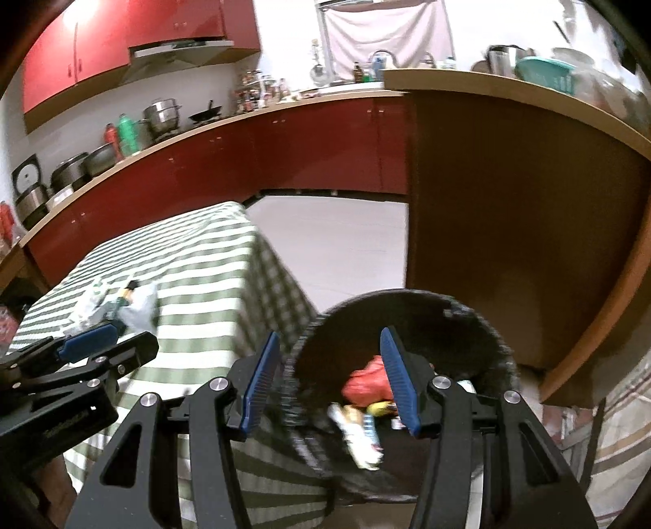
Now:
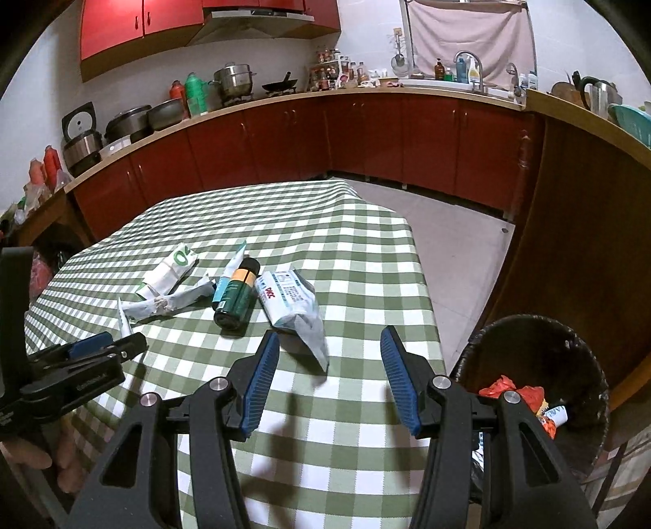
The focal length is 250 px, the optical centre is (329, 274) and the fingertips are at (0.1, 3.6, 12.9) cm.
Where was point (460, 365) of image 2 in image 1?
[296, 346]
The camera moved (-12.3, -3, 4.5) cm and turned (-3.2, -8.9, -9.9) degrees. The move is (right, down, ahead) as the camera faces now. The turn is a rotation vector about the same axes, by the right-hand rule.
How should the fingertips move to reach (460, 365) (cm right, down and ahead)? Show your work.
Match in image 1: (296, 346)
Lens distortion: too large to triangulate
Depth by eye ≈ 19.5 cm
Right of the camera ≈ 11.9 cm
Down from the camera ≈ 8.3 cm
From the fingertips = (right, down, depth) − fingertips = (11.9, 8.3, 19.5) − (0.1, 3.6, 12.9) = (11.8, 4.7, 6.6) cm
Between the fingers? no
